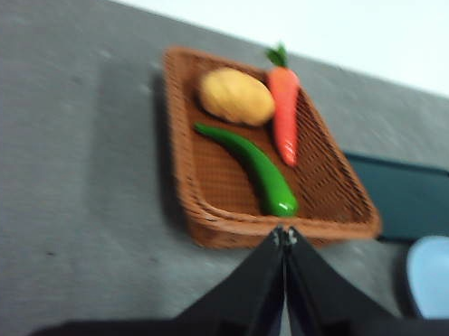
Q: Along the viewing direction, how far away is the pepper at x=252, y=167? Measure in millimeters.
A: It's about 425 mm away.
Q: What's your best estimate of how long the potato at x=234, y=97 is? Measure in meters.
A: close to 0.097 m
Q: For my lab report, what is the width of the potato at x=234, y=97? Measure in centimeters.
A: That'd be about 6.2 cm.
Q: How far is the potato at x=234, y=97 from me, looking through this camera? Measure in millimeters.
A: That's 478 mm.
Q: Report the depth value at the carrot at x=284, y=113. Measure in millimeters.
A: Somewhere near 509 mm.
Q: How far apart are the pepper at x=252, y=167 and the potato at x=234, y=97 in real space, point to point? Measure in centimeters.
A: Just about 10.0 cm.
